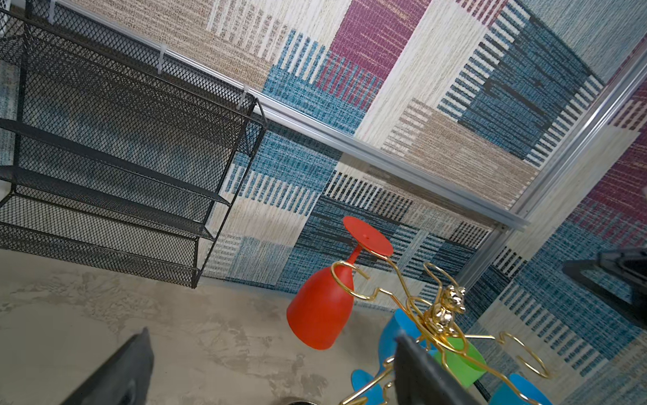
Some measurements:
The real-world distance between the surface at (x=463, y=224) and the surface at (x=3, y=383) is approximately 97 cm.
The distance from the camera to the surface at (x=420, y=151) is 70 cm.
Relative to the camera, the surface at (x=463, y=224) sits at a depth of 89 cm.
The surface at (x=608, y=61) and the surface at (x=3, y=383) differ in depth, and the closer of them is the surface at (x=3, y=383).
